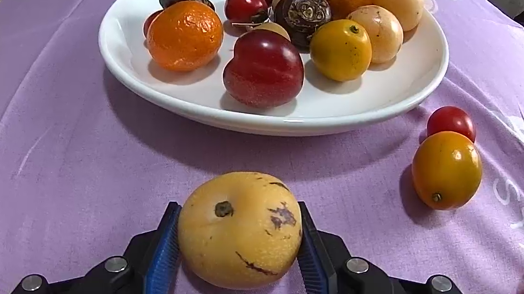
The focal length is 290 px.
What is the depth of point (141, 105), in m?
0.180
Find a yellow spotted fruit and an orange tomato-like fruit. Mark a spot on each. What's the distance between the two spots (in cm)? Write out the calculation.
Yellow spotted fruit: pixel (240, 230), depth ≈ 8.8 cm
Orange tomato-like fruit: pixel (446, 169), depth ≈ 10.6 cm
Gap in the image plane ≈ 9.3 cm
Depth gap = 10.6 - 8.8 = 1.8 cm
Distance = sqrt(gap in the image plane^2 + depth gap^2) = sqrt(9.3^2 + 1.8^2) = 9.5 cm
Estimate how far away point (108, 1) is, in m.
0.303
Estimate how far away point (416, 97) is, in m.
0.123
